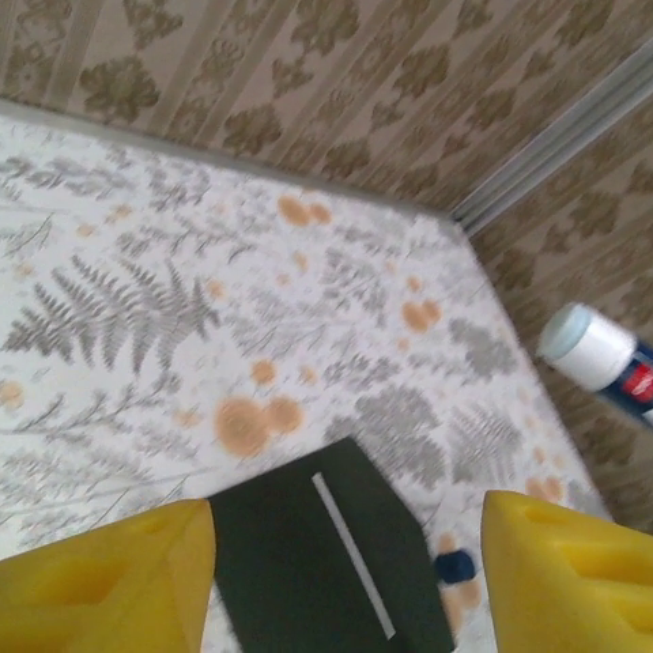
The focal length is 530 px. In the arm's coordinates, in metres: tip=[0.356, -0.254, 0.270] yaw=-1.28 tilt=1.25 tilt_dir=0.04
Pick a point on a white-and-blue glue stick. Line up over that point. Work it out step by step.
White-and-blue glue stick: at (635, 381)
Going straight down, the gripper lands: below the picture
Error right in the picture ≈ 0.109 m
Error up in the picture ≈ 0.065 m
Picture right, in the arm's axes = (cos(yaw), sin(yaw)) = (cos(-1.28), sin(-1.28)) = (0.287, -0.958)
Picture up, in the arm's axes = (-sin(yaw), cos(yaw)) = (0.958, 0.287)
Move = error right * picture right + error up * picture up = 0.109 * (0.287, -0.958) + 0.065 * (0.958, 0.287) = (0.094, -0.086) m
Target = tip + move = (0.356, -0.254) + (0.094, -0.086) = (0.450, -0.340) m
Distance to move = sqrt(0.094^2 + (-0.086)^2) = 0.127 m
Lined up already (within 0.02 m)? 0.127 >= 0.02, so no
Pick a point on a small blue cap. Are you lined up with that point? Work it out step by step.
Small blue cap: at (456, 566)
Going straight down, the gripper lands: below the picture
Error right in the picture ≈ 0.289 m
Error up in the picture ≈ 0.096 m
Picture right, in the arm's axes = (cos(yaw), sin(yaw)) = (cos(-1.28), sin(-1.28)) = (0.287, -0.958)
Picture up, in the arm's axes = (-sin(yaw), cos(yaw)) = (0.958, 0.287)
Move = error right * picture right + error up * picture up = 0.289 * (0.287, -0.958) + 0.096 * (0.958, 0.287) = (0.175, -0.249) m
Target = tip + move = (0.356, -0.254) + (0.175, -0.249) = (0.531, -0.503) m
Distance to move = sqrt(0.175^2 + (-0.249)^2) = 0.304 m
Lined up (within 0.02 m)? 0.304 >= 0.02, so no
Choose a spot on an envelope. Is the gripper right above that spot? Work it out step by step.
Envelope: at (302, 558)
Going straight down, the gripper lands: below the picture
Error right in the picture ≈ 0.152 m
Error up in the picture ≈ 0.083 m
Picture right, in the arm's axes = (cos(yaw), sin(yaw)) = (cos(-1.28), sin(-1.28)) = (0.287, -0.958)
Picture up, in the arm's axes = (-sin(yaw), cos(yaw)) = (0.958, 0.287)
Move = error right * picture right + error up * picture up = 0.152 * (0.287, -0.958) + 0.083 * (0.958, 0.287) = (0.123, -0.122) m
Target = tip + move = (0.356, -0.254) + (0.123, -0.122) = (0.479, -0.376) m
Distance to move = sqrt(0.123^2 + (-0.122)^2) = 0.173 m
Lined up (within 0.02 m)? 0.173 >= 0.02, so no
